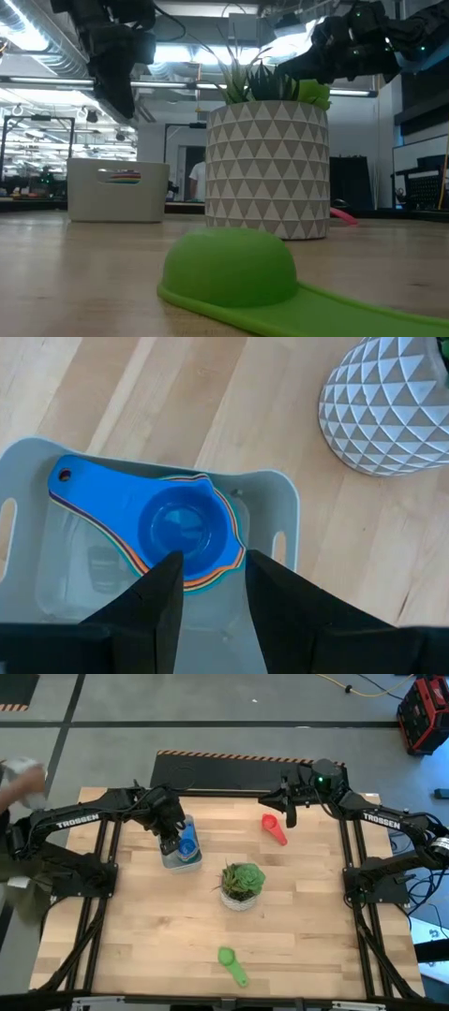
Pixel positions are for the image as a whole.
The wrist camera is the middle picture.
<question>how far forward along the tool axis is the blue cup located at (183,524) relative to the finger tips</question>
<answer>Approximately 10.0 centimeters.</answer>
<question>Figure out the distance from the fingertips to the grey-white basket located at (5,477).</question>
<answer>That's about 15.0 centimeters.</answer>
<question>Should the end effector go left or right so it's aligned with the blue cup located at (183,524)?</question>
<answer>I'm going with left.</answer>
